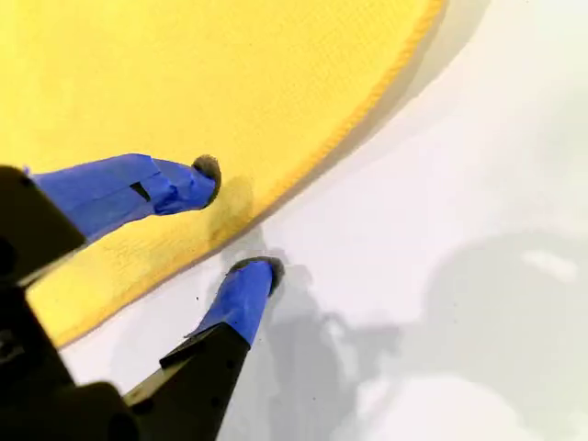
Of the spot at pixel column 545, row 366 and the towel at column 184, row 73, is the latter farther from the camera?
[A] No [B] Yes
B
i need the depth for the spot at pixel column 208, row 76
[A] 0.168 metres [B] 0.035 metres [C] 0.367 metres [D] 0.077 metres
A
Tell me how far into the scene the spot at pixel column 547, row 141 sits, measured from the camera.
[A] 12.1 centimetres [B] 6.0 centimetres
A
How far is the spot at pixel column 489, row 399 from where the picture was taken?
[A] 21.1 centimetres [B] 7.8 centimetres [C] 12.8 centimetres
C
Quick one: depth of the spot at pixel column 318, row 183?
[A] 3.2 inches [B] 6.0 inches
B
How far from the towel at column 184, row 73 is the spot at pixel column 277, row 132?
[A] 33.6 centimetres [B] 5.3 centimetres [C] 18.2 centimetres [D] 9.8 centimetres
B
